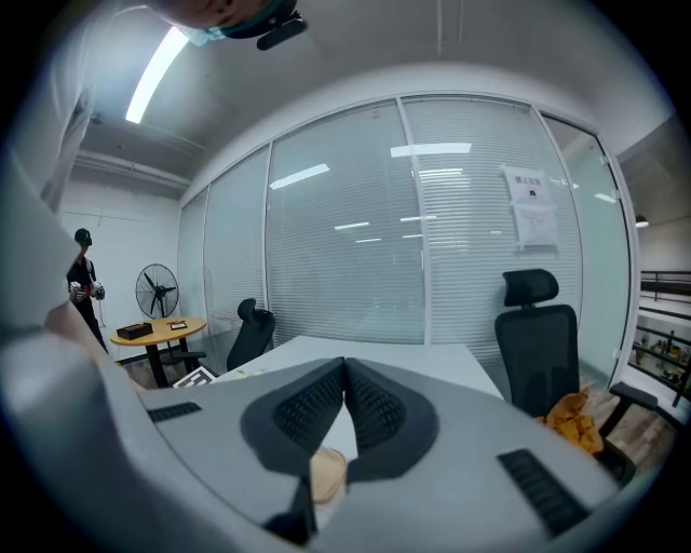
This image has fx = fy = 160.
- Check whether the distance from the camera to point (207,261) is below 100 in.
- yes
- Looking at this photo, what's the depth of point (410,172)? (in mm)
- 794 mm
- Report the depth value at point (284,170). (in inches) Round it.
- 42 in
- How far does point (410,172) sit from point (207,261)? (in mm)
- 2036 mm
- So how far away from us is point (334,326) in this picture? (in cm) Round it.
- 97 cm
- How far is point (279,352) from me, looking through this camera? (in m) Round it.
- 0.78 m
